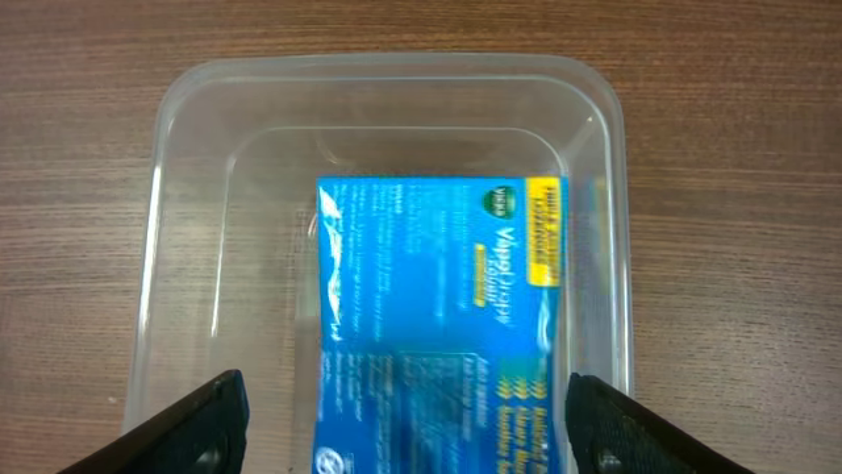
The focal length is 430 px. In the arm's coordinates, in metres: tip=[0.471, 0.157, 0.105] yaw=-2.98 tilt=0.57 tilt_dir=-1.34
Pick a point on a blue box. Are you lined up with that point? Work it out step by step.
Blue box: at (441, 329)
Going straight down, the gripper lands at: (422, 365)
Error right in the picture ≈ 0.006 m
Error up in the picture ≈ 0.010 m
Picture right, in the arm's axes = (cos(yaw), sin(yaw)) = (cos(-2.98), sin(-2.98)) = (-0.987, -0.161)
Picture up, in the arm's axes = (-sin(yaw), cos(yaw)) = (0.161, -0.987)
Move = error right × picture right + error up × picture up = 0.006 × (-0.987, -0.161) + 0.010 × (0.161, -0.987) = (-0.004, -0.011) m
Goal = tip + move = (0.471, 0.157) + (-0.004, -0.011) = (0.467, 0.146) m
Distance to move = √((-0.004)² + (-0.011)²) = 0.012 m
Lined up (within 0.02 m)? 0.012 < 0.02, so yes
